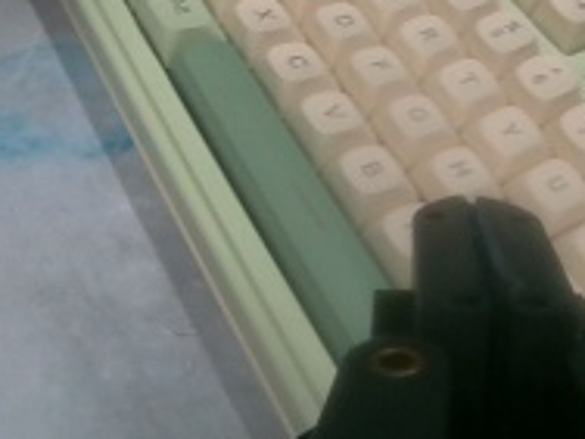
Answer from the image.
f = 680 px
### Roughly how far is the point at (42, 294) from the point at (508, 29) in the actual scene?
About 5 inches

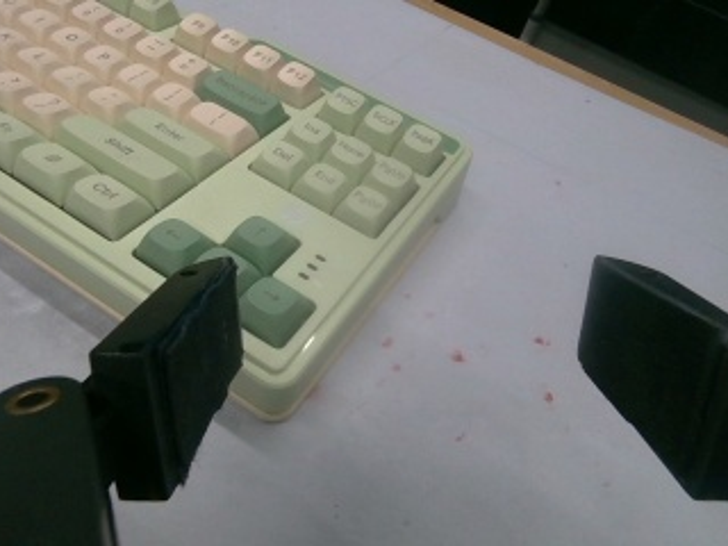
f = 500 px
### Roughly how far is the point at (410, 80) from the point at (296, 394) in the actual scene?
About 10 inches

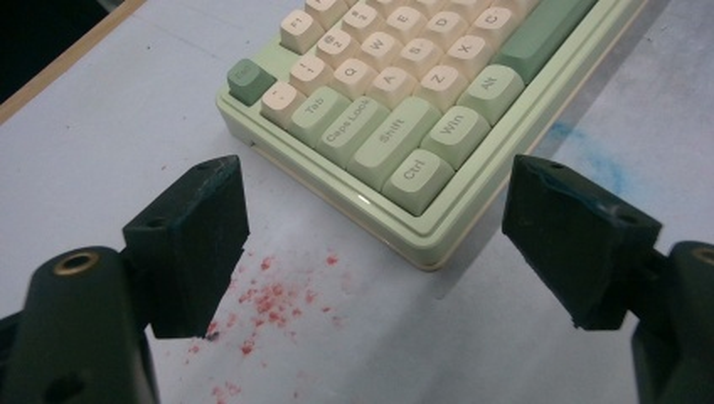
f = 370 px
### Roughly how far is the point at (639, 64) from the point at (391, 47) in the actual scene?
About 4 inches

